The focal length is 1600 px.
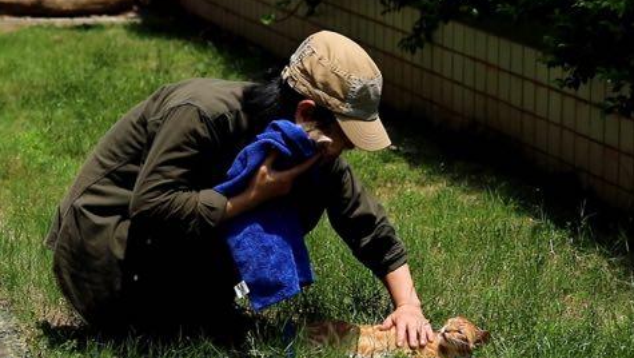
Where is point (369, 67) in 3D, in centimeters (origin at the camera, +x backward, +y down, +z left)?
(-529, -37, -17)

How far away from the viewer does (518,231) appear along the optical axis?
7.25 m

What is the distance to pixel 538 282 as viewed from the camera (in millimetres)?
6486

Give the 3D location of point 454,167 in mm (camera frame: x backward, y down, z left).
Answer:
(-8544, -60, -732)

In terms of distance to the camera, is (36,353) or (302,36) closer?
(36,353)

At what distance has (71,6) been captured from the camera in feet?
43.9

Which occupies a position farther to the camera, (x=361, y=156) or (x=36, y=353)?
(x=361, y=156)

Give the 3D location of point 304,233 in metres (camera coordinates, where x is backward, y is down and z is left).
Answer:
(-5.70, 0.19, 0.04)

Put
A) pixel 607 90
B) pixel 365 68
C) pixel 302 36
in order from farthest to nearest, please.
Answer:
pixel 302 36 → pixel 607 90 → pixel 365 68

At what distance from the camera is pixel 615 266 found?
684cm

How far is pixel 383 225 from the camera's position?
5.72 m

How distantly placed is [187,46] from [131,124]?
6265 millimetres

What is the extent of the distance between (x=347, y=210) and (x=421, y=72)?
3972 millimetres

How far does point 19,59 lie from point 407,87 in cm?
306

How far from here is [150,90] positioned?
400 inches

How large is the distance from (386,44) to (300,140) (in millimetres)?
4734

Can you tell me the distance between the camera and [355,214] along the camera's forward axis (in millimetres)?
5673

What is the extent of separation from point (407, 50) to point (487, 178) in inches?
43.8

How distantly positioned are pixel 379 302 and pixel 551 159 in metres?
2.32

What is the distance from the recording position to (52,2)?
13292 mm

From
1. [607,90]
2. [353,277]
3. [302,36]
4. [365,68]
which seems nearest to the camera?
[365,68]

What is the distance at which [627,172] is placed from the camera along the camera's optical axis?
24.9 ft

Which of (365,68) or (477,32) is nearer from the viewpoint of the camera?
(365,68)
